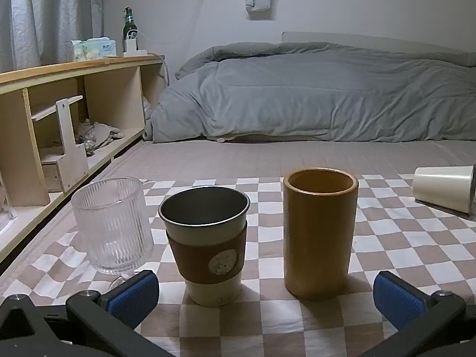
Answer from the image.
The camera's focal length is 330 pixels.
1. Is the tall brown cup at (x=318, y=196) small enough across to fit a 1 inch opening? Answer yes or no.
no
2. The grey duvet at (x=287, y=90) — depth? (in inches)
45.4 inches
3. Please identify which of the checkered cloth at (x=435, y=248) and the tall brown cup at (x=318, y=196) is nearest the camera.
the tall brown cup
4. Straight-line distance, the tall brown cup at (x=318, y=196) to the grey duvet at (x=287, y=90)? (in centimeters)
96.3 centimeters
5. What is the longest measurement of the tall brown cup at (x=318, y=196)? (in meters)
0.134 meters
